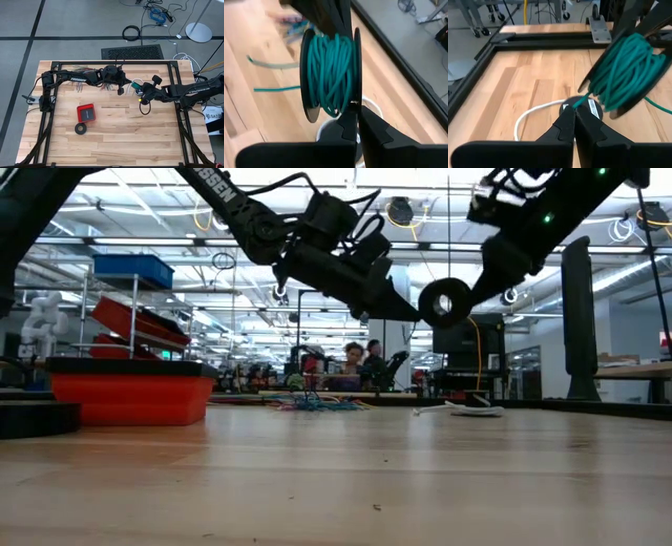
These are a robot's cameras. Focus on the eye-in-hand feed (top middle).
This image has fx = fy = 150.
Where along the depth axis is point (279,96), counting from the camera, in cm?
approx. 25.3 cm
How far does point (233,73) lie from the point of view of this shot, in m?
approx. 0.249 m
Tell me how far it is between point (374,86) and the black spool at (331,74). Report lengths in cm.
approx. 24.3 cm
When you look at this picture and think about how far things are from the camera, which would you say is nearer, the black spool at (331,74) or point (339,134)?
point (339,134)
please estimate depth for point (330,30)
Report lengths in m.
approx. 0.144 m
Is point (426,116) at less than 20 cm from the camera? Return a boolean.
false
